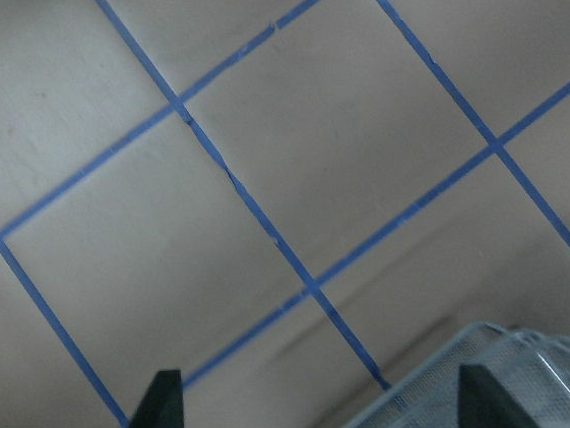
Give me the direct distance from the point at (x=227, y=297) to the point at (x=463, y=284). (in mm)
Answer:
about 242 millimetres
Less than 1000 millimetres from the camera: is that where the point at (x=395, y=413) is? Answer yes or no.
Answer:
yes
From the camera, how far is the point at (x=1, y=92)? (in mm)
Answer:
about 507 millimetres
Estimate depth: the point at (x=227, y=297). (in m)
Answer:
about 0.490 metres
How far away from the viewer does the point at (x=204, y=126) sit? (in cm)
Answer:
about 49.8 centimetres
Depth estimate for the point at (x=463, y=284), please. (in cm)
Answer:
about 48.2 centimetres
